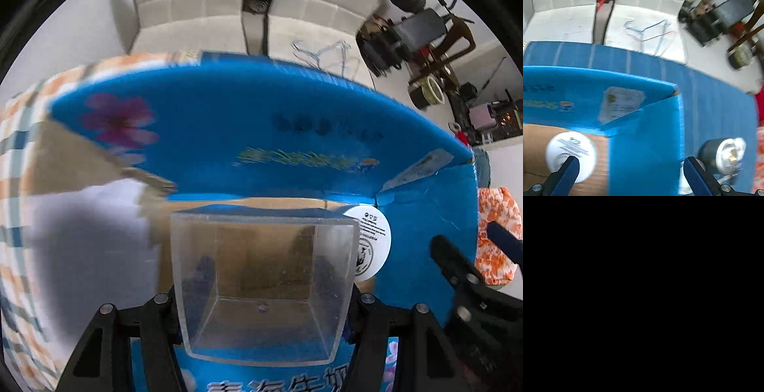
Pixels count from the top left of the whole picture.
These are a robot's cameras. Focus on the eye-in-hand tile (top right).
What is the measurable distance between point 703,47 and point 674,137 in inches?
60.26

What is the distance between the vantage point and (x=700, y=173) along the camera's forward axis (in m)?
0.08

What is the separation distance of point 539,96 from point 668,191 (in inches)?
6.28

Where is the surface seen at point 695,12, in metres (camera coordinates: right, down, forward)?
(0.642, -1.051, 1.433)

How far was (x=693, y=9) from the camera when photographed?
1.46 meters

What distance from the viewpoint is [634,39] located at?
632 millimetres

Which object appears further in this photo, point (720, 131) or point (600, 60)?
point (720, 131)

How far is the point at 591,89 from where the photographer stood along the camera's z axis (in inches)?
4.87

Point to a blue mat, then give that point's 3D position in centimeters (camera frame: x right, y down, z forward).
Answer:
(713,100), at (14.8, 0.1, 27.9)

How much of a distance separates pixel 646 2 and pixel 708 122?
753 millimetres

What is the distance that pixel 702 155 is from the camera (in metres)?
0.23

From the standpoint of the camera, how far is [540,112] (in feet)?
0.49

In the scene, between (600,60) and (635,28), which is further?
(635,28)

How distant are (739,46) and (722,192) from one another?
1734mm

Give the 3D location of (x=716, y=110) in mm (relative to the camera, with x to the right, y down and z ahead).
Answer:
(157, 20, 276)

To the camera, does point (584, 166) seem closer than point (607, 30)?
Yes

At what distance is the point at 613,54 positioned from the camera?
244mm

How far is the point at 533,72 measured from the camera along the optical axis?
0.10 m
